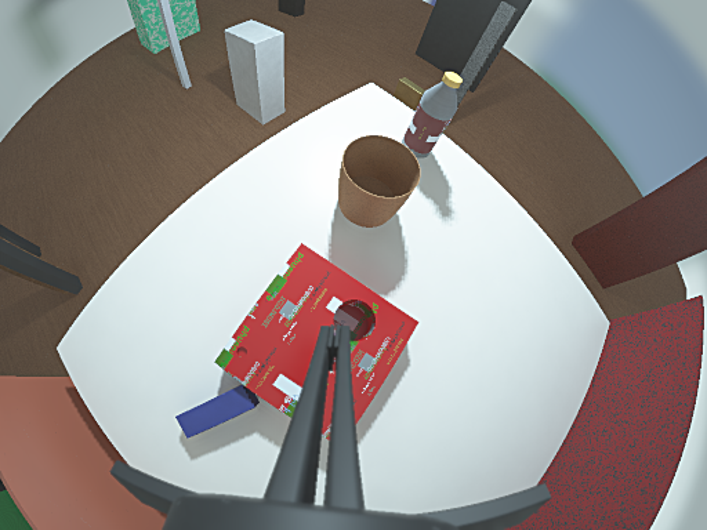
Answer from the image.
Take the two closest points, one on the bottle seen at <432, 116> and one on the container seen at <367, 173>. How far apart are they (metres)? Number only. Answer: 0.096
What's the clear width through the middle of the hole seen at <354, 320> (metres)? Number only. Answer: 0.055
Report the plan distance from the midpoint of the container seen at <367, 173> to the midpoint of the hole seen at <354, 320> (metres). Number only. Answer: 0.206
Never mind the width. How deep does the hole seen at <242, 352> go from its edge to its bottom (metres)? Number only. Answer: 0.005
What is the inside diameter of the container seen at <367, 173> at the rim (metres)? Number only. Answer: 0.109
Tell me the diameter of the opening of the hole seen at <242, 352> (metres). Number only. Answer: 0.013
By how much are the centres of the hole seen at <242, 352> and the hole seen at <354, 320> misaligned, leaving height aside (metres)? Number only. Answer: 0.149
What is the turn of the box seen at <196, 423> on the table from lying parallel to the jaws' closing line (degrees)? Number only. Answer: 31
